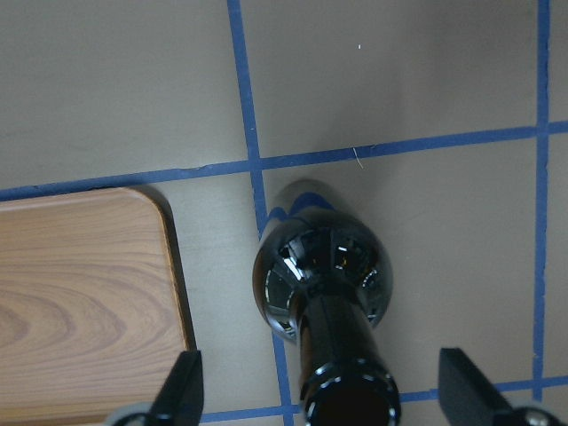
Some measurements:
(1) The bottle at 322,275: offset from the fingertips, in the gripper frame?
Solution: right: 4 mm / up: 27 mm / forward: 29 mm
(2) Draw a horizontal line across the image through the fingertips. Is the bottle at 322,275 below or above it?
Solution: above
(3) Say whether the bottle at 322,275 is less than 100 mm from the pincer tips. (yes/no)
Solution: yes
